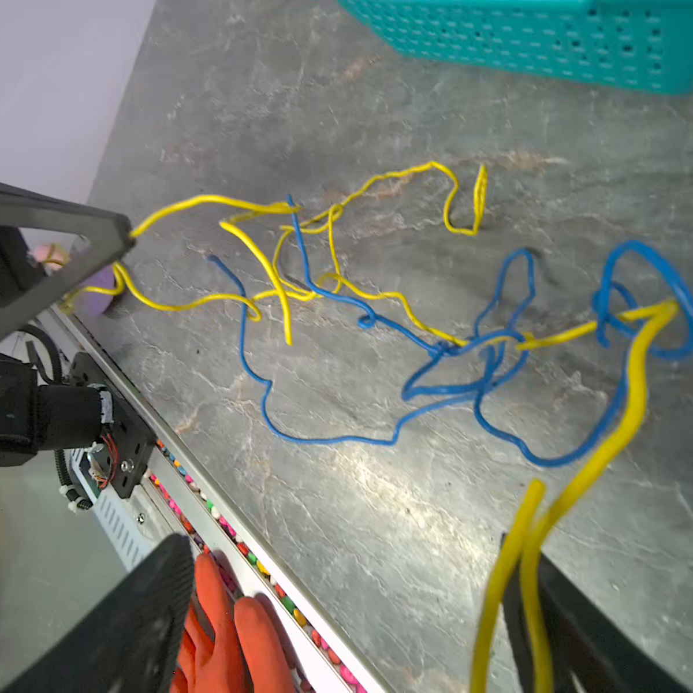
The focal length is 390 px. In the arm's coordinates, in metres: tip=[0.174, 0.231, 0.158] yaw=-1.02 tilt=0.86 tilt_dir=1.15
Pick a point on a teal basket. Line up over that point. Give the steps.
Teal basket: pixel (659, 47)
Where the gripper would land: (486, 478)
Gap right in the image ≈ 0.093 m
Gap up in the image ≈ 0.166 m
Image right, in the arm's axes = (cos(yaw), sin(yaw)) = (cos(-1.02), sin(-1.02)) = (0.523, -0.852)
Image up, in the arm's axes = (-sin(yaw), cos(yaw)) = (0.852, 0.523)
Move = gap right · image right + gap up · image up = 0.093 · (0.523, -0.852) + 0.166 · (0.852, 0.523) = (0.190, 0.008) m
New position = tip + move = (0.174, 0.231) + (0.190, 0.008) = (0.364, 0.239) m
Distance to move = √(0.190² + 0.008²) = 0.190 m
Lined up to begin with (within 0.02 m)? 0.190 ≥ 0.02, so no
